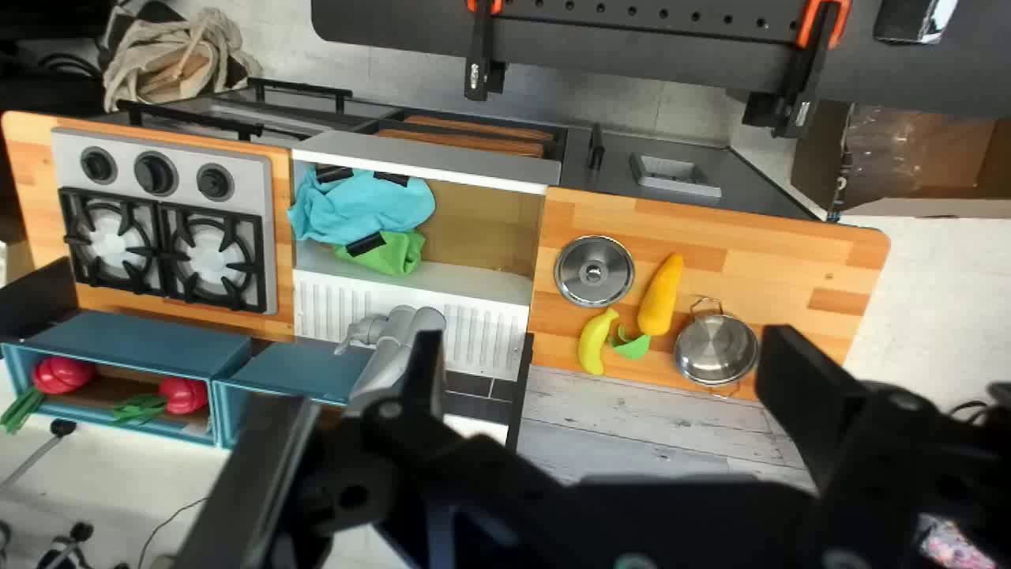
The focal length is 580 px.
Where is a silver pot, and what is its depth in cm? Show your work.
Pixel: (715, 348)
Edges: (715, 314), (715, 386)
Span in pixels = 386 - 314 = 72 px
Physical span ≈ 8.8 cm
Depth = focal length · physical span / span in pixels = 580 · 8.8 / 72 = 70.9 cm
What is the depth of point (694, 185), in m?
0.768
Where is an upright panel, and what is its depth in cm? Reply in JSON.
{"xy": [623, 412], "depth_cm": 70.3}
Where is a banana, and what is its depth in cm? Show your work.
Pixel: (593, 340)
Edges: (587, 372), (603, 311)
Span in pixels = √((603 - 587)² + (372 - 311)²) = 63 px
Physical span ≈ 8.6 cm
Depth = focal length · physical span / span in pixels = 580 · 8.6 / 63 = 79.2 cm
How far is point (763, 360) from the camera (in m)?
0.160
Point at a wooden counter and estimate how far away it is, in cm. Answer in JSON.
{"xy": [778, 269], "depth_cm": 69.1}
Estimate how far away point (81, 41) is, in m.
1.444
